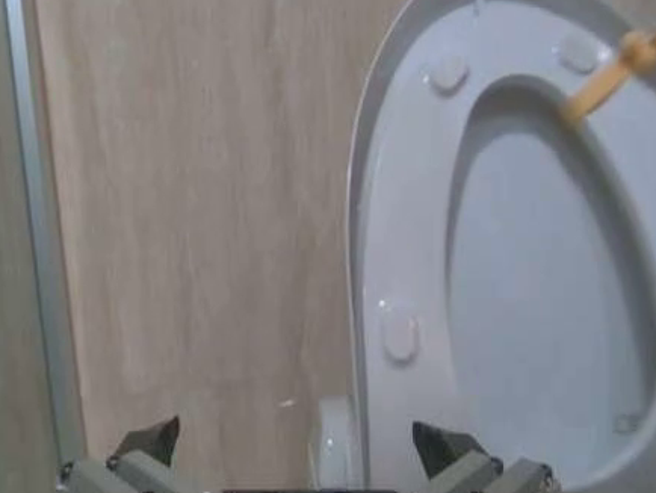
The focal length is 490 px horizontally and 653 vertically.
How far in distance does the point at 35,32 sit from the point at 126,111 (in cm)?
15.4

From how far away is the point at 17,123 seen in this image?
26.95 inches

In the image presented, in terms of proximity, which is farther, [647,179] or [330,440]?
[330,440]

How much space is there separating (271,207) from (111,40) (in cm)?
31.0

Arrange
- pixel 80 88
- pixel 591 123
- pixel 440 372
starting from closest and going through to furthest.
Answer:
pixel 440 372
pixel 591 123
pixel 80 88

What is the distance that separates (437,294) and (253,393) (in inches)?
16.27

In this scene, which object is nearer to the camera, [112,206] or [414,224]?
[414,224]

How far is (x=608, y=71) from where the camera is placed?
1.677 feet

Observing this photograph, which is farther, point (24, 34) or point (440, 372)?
point (24, 34)

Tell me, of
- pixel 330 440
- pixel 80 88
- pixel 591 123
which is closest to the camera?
pixel 591 123

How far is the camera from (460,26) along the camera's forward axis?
52.0 centimetres

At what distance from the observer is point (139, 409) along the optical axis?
756mm

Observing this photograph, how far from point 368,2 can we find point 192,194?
0.348 meters

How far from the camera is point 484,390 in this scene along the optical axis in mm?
519

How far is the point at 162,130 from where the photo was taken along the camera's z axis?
2.441 feet

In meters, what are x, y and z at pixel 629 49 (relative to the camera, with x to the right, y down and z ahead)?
(0.285, -0.140, 0.505)

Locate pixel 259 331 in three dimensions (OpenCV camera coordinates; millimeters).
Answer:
(-112, 103, 776)

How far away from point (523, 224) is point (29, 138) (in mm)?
668

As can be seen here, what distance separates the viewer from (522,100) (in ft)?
1.721

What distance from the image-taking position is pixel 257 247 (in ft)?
2.525

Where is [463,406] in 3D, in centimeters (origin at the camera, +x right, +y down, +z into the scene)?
(12.0, 10.8, 44.9)

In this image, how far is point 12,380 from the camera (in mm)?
690
